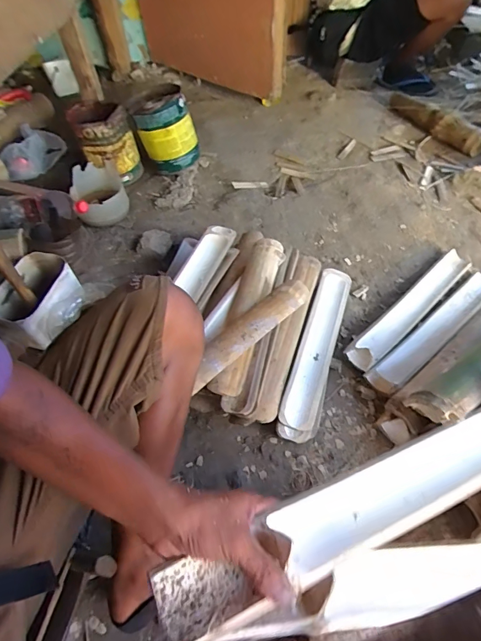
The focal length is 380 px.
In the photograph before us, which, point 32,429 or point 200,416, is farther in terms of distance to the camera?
point 200,416

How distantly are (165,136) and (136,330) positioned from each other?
92.6 cm

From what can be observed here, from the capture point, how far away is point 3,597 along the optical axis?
313 mm

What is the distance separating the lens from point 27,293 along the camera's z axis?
0.832 meters

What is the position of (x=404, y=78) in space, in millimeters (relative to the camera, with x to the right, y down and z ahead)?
(685, -1013, 1607)

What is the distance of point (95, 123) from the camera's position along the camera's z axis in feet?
3.673

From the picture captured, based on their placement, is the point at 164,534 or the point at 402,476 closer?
the point at 164,534

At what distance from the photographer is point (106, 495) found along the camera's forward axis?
1.082 ft

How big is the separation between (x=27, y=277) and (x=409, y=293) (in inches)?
35.73

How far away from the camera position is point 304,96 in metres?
1.572

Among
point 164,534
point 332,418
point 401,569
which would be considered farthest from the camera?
point 332,418

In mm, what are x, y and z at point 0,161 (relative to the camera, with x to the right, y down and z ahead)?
(-770, -510, 1237)

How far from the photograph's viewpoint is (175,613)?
0.310m

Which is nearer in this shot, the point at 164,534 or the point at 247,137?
the point at 164,534

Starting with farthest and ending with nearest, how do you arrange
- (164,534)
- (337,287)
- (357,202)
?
(357,202)
(337,287)
(164,534)

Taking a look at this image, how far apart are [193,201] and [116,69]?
101.8 centimetres

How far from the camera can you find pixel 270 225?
1.099 meters

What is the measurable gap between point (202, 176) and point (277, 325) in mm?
721

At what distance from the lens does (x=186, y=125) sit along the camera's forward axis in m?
1.158

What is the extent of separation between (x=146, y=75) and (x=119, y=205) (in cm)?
100.6

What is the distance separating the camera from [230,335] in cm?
73.7

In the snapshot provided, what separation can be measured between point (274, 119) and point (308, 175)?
37.5cm

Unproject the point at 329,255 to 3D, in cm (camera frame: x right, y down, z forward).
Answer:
(23.4, -17.2, 101.9)
